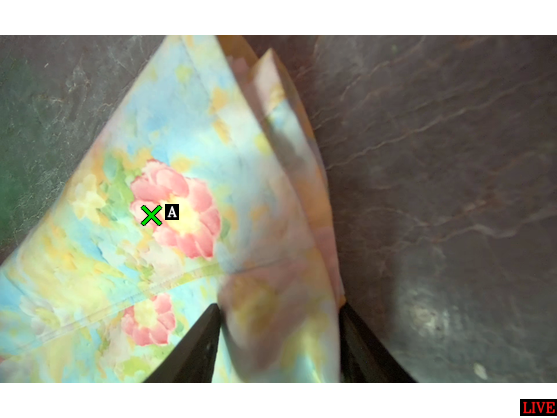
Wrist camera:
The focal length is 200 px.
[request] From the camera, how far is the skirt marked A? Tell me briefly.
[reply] Approximately 10.2 cm.
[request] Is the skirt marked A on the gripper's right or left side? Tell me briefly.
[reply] The answer is left.
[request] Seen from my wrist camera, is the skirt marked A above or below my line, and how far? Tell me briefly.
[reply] That's 3.6 cm up, gripper frame.
